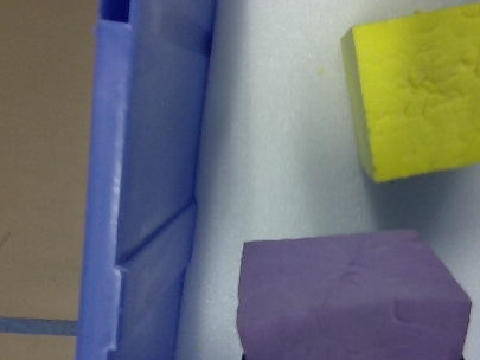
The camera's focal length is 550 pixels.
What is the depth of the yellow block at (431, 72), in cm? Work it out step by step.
Physical size ≈ 6.1 cm
Edge pixels: (420, 13), (449, 168)
Apparent size = sqrt((449 - 420)^2 + (168 - 13)^2) = 158 px
Depth = focal length * physical size / apparent size = 550 * 6.1 / 158 = 21.2 cm
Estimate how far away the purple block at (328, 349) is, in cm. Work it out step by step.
Physical size ≈ 5.4 cm
Edge pixels: (244, 349), (461, 349)
Apparent size = 461 - 244 = 217 px
Depth = focal length * physical size / apparent size = 550 * 5.4 / 217 = 13.7 cm
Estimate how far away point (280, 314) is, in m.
0.135
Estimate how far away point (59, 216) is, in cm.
31.3
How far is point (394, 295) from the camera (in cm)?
13.9
